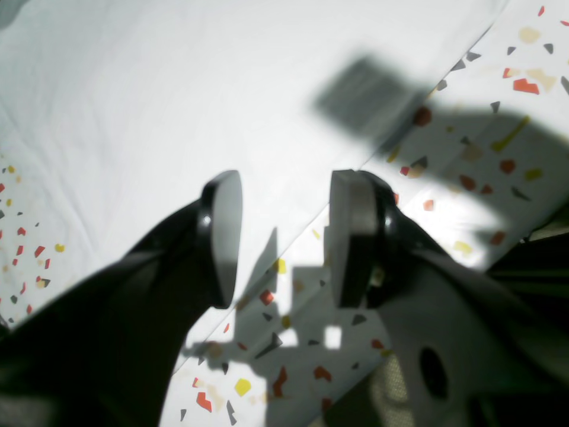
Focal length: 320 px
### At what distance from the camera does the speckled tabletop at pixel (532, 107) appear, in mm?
Approximately 189 mm.

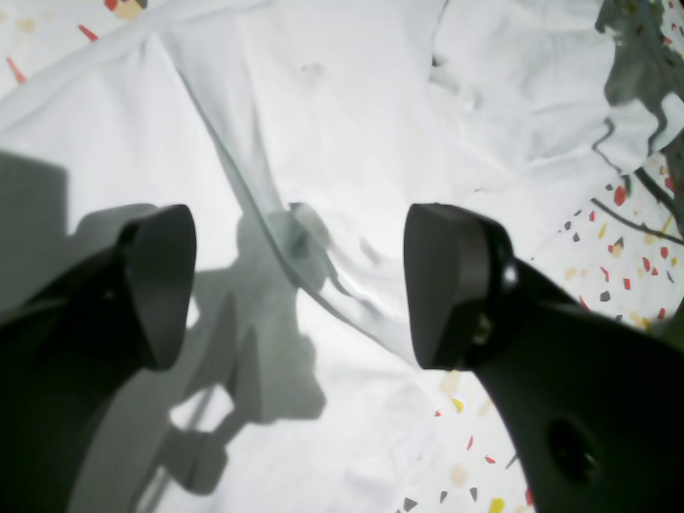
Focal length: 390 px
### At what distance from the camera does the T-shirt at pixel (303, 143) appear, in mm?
Approximately 178 mm.

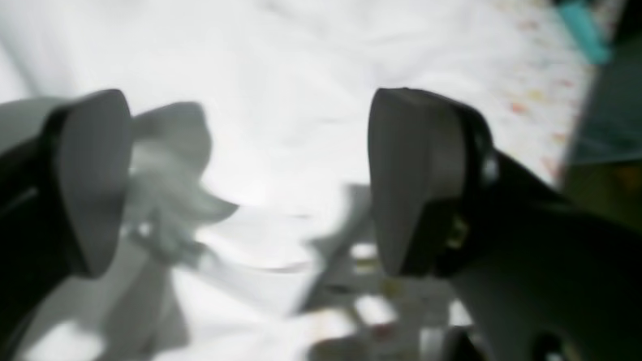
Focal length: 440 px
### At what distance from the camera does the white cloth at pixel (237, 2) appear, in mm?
Approximately 206 mm.

